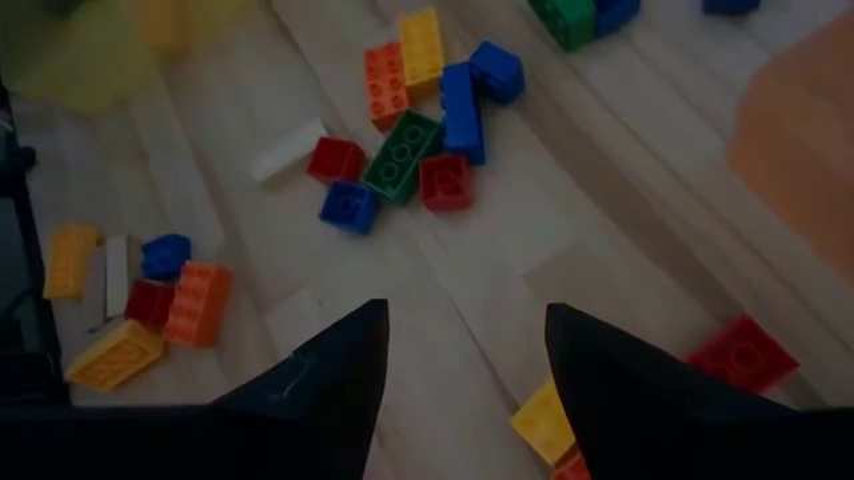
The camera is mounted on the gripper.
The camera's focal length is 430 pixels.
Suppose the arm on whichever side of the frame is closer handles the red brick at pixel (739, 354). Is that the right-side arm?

yes

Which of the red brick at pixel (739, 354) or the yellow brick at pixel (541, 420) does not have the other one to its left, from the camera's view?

the yellow brick

